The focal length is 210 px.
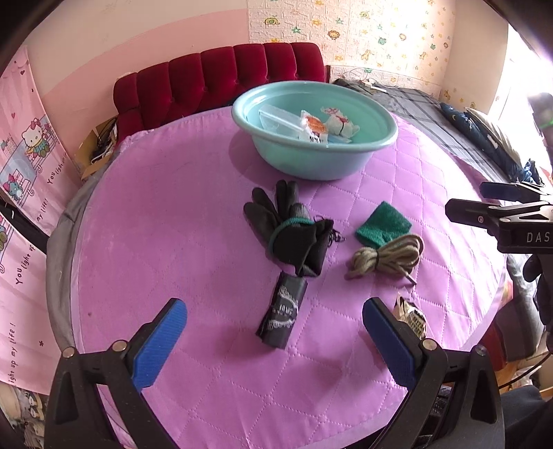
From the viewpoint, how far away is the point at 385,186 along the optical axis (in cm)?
31.2

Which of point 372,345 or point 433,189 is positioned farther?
point 433,189

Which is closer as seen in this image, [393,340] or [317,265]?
[393,340]

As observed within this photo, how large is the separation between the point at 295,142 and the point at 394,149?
11.15 inches

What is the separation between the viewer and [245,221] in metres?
0.281

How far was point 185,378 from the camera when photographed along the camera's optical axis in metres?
0.177

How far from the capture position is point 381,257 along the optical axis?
8.77 inches

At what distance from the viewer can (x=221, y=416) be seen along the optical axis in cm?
15.7

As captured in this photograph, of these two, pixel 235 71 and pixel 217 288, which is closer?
pixel 217 288

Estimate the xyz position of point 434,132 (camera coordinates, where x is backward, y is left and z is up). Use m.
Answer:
(-0.872, -0.966, 0.637)

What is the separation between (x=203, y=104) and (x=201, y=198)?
0.948 metres

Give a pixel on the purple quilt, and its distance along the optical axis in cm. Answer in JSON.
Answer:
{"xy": [173, 241], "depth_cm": 26.3}

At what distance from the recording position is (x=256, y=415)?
159mm

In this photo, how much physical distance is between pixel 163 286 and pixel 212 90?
109.7cm

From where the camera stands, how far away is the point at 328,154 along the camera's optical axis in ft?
0.789

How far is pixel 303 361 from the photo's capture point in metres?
0.190

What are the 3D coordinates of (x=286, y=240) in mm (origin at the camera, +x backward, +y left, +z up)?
(-218, -14, -1)

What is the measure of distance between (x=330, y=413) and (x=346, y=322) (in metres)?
0.104
